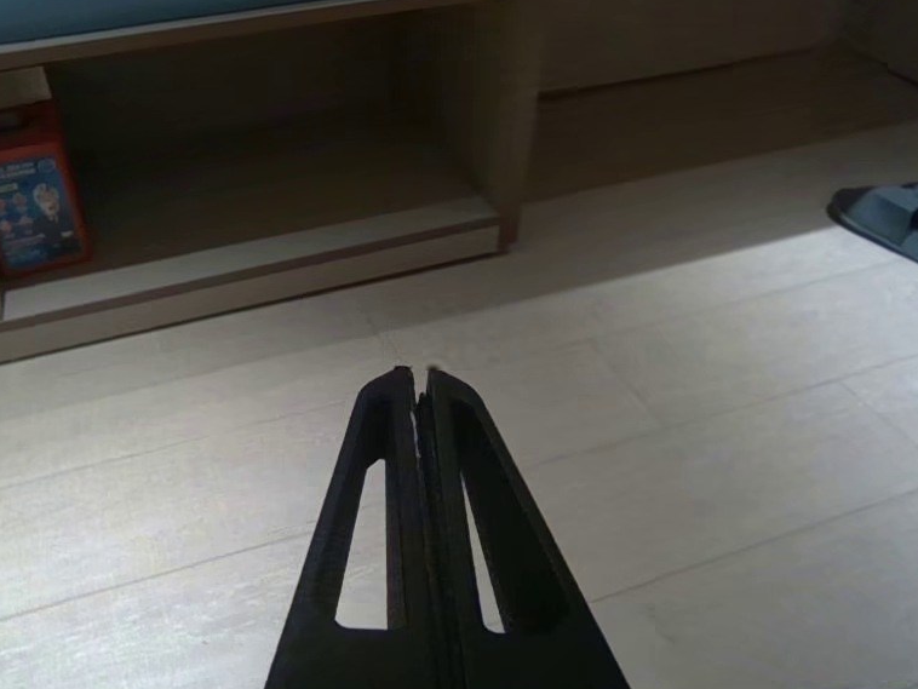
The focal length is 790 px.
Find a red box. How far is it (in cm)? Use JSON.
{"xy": [13, 162], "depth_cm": 106.8}
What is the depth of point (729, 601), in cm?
84.8
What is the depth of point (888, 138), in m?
1.590
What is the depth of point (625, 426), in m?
1.039
